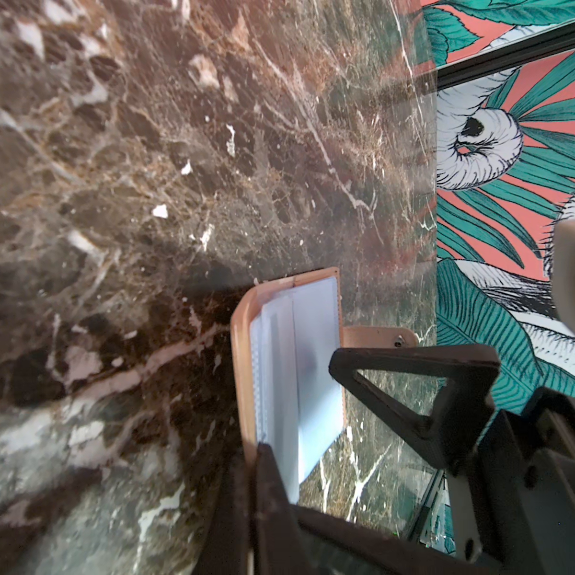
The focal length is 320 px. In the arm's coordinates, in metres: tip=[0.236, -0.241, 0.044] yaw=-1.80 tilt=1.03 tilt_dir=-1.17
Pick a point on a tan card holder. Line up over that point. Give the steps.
Tan card holder: at (240, 358)
Where the gripper would land: (172, 437)
Offset right in the image ≈ 0.004 m
Offset up in the image ≈ 0.028 m
Image right, in the arm's axes = (cos(yaw), sin(yaw)) = (cos(-1.80), sin(-1.80)) = (-0.227, -0.974)
Image up, in the arm's axes = (-sin(yaw), cos(yaw)) = (0.974, -0.227)
Move = offset right × image right + offset up × image up = 0.004 × (-0.227, -0.974) + 0.028 × (0.974, -0.227) = (0.026, -0.010) m
Goal = tip + move = (0.236, -0.241) + (0.026, -0.010) = (0.262, -0.251) m
Length of the move = √(0.026² + (-0.010)²) = 0.028 m
Already lined up (within 0.02 m)? 0.028 ≥ 0.02, so no
